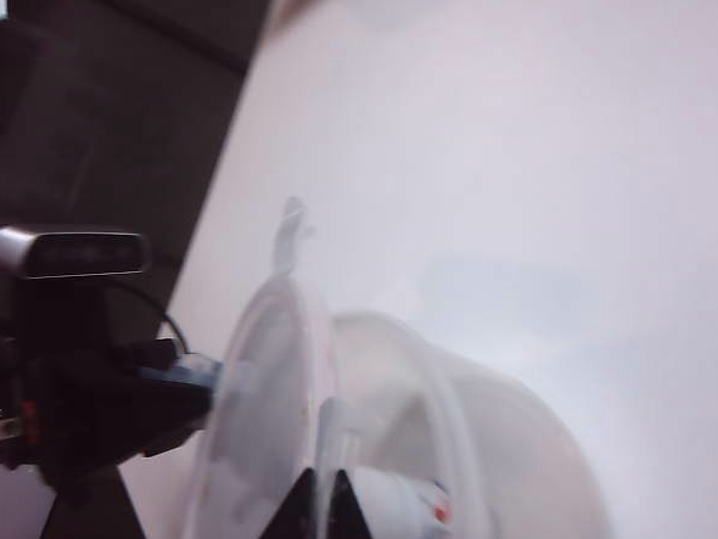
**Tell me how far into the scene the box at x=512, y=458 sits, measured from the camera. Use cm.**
22 cm, roughly.

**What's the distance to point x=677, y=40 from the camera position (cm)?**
21 cm.

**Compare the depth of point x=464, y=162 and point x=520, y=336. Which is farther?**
Point x=464, y=162 is the more distant one.

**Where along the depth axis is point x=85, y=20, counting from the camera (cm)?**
159 cm.

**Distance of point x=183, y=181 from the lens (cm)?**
I'd estimate 172 cm.

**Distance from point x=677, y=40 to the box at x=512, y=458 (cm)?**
My estimate is 18 cm.

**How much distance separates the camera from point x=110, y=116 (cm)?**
It's 162 cm away.

